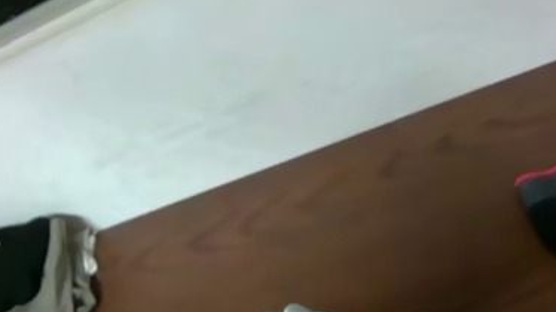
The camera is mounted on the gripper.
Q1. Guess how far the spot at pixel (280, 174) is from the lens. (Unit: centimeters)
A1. The camera is 80.3 centimeters from the spot at pixel (280, 174).

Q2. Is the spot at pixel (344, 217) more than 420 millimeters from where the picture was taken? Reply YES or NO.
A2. YES

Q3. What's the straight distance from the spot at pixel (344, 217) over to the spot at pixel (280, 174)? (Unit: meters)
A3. It comes to 0.153 meters.

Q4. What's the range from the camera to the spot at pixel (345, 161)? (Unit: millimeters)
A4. Depth: 760 millimeters.

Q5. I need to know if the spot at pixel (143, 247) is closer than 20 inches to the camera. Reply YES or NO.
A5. NO

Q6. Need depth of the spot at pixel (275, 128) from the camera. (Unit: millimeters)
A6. I'd say 761 millimeters.

